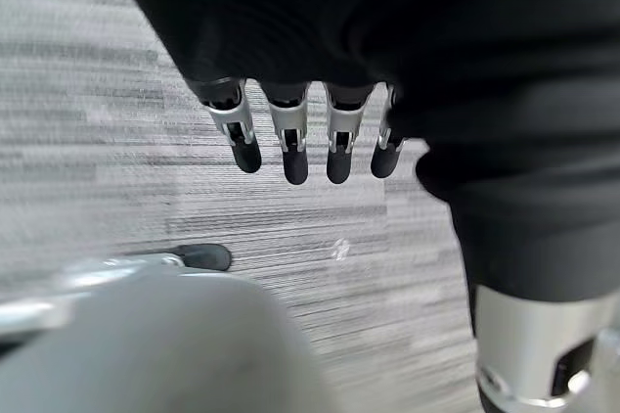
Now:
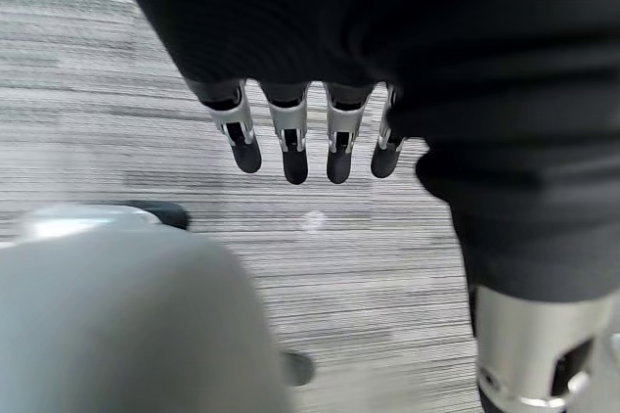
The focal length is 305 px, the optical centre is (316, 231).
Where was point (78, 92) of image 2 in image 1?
[111, 144]
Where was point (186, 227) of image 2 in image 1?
[228, 267]
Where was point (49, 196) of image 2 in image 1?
[89, 252]
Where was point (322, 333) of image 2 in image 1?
[353, 350]
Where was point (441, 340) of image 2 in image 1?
[452, 340]
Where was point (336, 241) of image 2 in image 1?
[361, 264]
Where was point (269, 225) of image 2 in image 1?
[302, 256]
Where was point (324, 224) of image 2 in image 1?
[350, 250]
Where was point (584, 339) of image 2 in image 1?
on the gripper
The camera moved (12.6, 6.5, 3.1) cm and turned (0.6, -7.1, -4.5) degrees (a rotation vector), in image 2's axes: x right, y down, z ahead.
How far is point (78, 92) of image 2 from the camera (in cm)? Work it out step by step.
Same point in image 1: (111, 144)
Lens distortion: small
With the camera's turn undone = (111, 144) rotated by (-0.6, 7.1, 4.5) degrees = (169, 140)
Shift in x = 169 − 78 = 91 px
Pixels from centre = 169 − 316 = -147 px
Depth = (focal length × move right − pixels from centre × move ahead) ÷ shift = (305 × 12.6 − (-147) × 3.1) ÷ 91 = (3843 − (-455.7)) ÷ 91 = 4298.7 ÷ 91 = 47.2 cm
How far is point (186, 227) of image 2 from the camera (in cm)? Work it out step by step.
Same point in image 1: (228, 267)
Lens distortion: small
With the camera's turn undone = (228, 267) rotated by (-0.6, 7.1, 4.5) degrees = (265, 264)
Shift in x = 265 − 186 = 79 px
Pixels from centre = 265 − 316 = -51 px
Depth = (focal length × move right − pixels from centre × move ahead) ÷ shift = (305 × 12.6 − (-51) × 3.1) ÷ 79 = (3843 − (-158.1)) ÷ 79 = 4001.1 ÷ 79 = 50.6 cm
